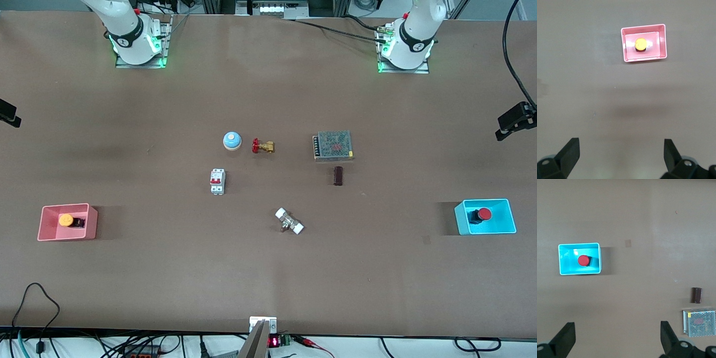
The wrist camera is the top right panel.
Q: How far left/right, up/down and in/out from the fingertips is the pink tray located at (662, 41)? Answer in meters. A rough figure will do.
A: 0.12 metres right, 0.19 metres up, 0.37 metres forward
